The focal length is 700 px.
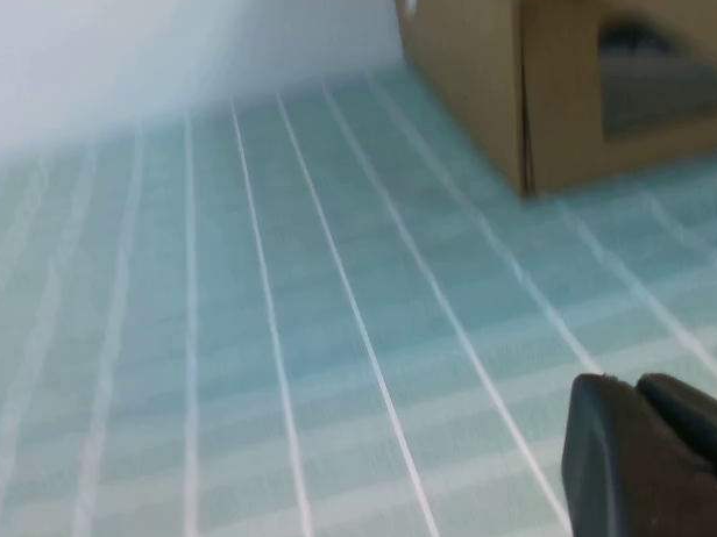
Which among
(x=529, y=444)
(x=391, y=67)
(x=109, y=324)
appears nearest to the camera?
(x=529, y=444)

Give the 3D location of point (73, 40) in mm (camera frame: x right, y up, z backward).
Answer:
(-232, 187, -580)

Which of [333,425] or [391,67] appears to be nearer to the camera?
[333,425]

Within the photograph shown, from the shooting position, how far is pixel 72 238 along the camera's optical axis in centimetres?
47.4

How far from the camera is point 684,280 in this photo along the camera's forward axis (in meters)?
0.35

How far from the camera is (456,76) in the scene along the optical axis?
50.6cm

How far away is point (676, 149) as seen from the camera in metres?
0.44

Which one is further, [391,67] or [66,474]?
[391,67]

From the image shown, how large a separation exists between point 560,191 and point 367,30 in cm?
28.7

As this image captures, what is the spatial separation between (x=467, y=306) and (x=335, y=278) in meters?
0.08

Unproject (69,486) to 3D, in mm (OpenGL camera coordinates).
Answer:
(-121, -91, -295)

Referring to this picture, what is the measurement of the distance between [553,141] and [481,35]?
7.8cm

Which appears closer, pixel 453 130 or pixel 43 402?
pixel 43 402

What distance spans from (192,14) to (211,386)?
0.38 meters

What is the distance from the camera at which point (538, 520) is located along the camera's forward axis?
25.2cm

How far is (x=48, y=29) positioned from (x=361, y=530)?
0.49 m

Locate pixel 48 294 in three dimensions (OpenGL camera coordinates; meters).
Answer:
(-0.185, -0.016, -0.421)

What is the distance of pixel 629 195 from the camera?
41.3 cm

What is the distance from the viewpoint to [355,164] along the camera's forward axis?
49.9 centimetres

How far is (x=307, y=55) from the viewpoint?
0.63m

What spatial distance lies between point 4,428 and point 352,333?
0.17 metres

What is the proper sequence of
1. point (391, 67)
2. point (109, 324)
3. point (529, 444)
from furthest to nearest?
point (391, 67) → point (109, 324) → point (529, 444)

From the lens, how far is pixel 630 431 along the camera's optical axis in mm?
94
